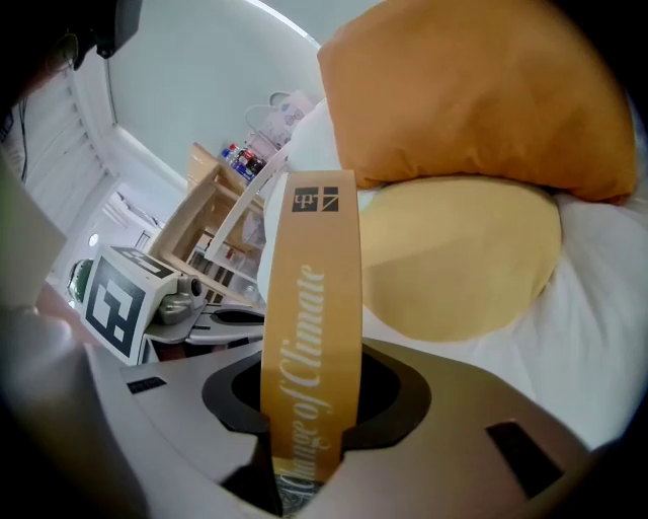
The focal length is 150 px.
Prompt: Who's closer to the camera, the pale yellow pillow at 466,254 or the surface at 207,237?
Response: pale yellow pillow at 466,254

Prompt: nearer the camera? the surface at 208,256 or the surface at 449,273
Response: surface at 449,273

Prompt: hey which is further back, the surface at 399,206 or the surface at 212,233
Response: surface at 212,233

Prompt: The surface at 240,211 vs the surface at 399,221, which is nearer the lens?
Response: surface at 399,221

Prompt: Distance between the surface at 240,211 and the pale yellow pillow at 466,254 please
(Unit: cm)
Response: 45.9

